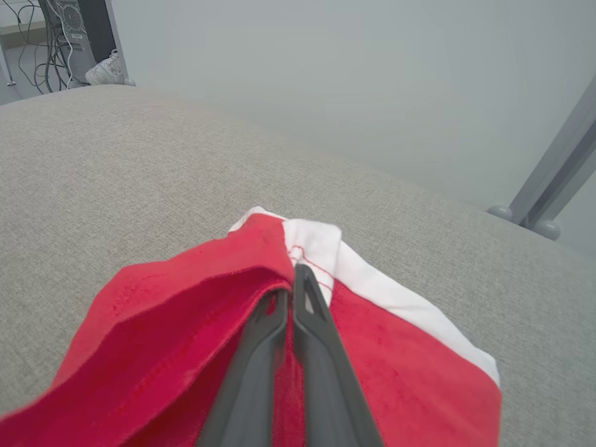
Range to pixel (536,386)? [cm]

Around 14.8 cm.

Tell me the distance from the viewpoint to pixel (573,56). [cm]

40.5 cm, roughly.

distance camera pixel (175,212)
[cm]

22.3 cm from the camera.

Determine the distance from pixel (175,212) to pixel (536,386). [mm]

Just about 240 mm.

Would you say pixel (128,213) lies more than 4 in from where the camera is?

Yes

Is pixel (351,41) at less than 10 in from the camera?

No

